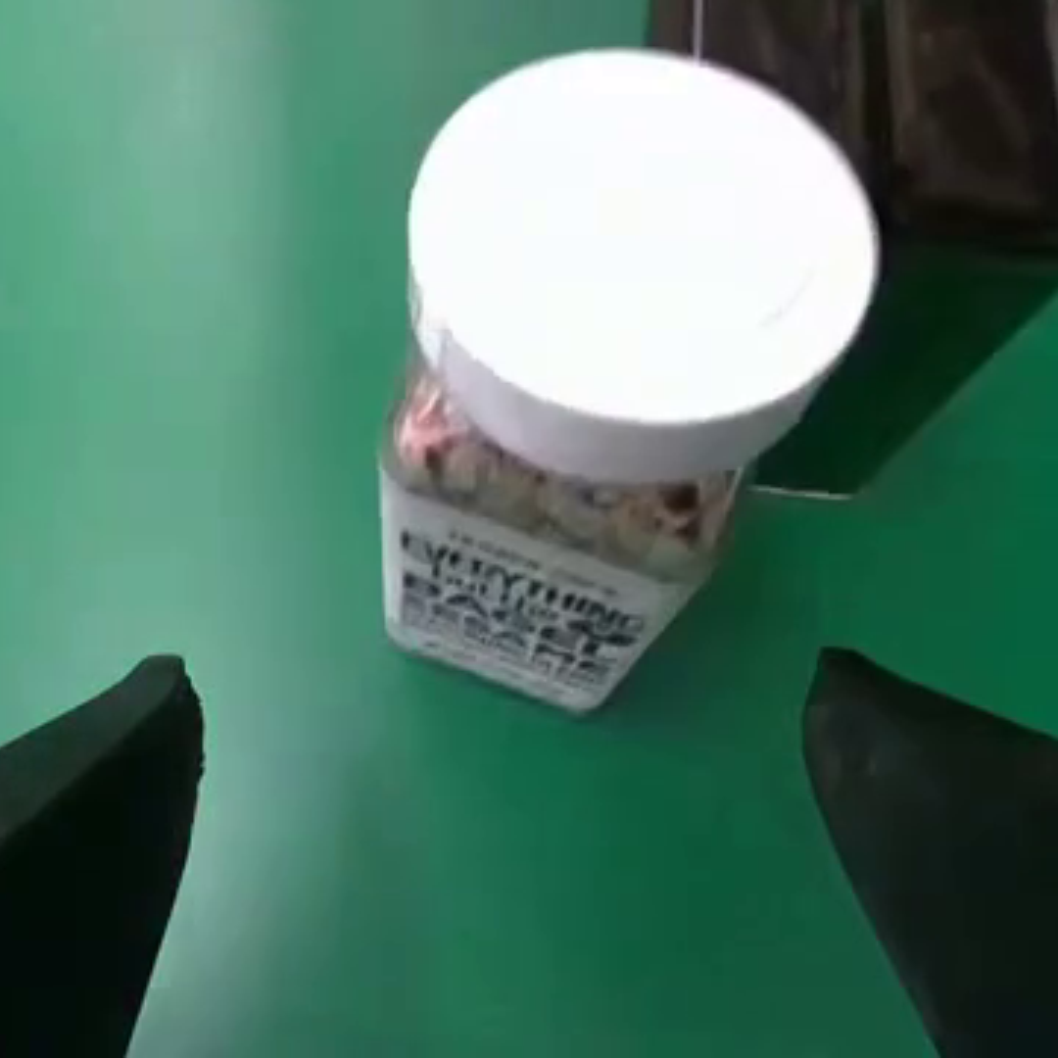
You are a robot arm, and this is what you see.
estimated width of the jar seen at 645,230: 4 cm
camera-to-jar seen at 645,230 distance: 10 cm
